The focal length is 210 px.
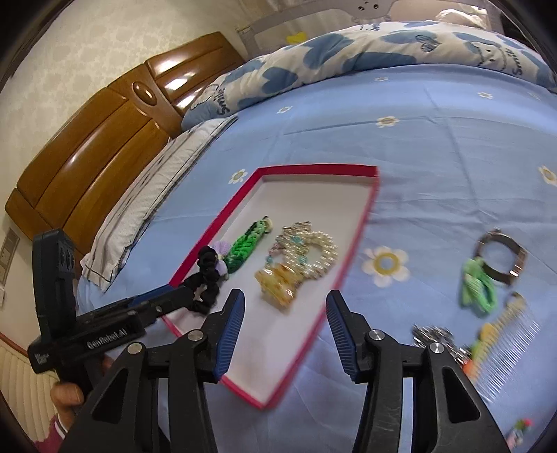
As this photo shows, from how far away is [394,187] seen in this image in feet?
0.788

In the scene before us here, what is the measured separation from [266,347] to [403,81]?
690mm

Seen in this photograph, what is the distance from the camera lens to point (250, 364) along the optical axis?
0.597 feet

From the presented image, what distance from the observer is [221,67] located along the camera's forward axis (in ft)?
3.531

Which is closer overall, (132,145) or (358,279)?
(358,279)

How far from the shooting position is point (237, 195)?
0.340 m

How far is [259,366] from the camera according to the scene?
17.7cm

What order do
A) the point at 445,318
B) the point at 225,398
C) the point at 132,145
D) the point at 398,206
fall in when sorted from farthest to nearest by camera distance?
the point at 132,145, the point at 398,206, the point at 225,398, the point at 445,318

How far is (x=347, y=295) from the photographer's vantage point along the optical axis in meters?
0.189

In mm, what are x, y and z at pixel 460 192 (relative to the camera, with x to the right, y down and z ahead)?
(213, -56, 188)

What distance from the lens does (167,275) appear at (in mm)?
326

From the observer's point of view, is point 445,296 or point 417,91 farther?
point 417,91

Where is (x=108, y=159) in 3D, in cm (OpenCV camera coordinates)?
(-77.8, -35.5, 66.7)

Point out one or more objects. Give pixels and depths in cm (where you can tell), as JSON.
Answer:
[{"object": "purple hair tie", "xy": [222, 248]}, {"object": "clear comb", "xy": [505, 343]}, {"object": "silver chain", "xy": [435, 336]}, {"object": "black scrunchie", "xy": [205, 279], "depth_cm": 25.1}, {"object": "watch band", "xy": [501, 256]}, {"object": "green braided band", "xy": [249, 244]}]

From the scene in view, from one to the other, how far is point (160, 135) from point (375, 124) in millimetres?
990

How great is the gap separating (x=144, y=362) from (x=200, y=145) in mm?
732

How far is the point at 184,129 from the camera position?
32.60 inches

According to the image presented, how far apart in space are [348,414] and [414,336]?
82 mm
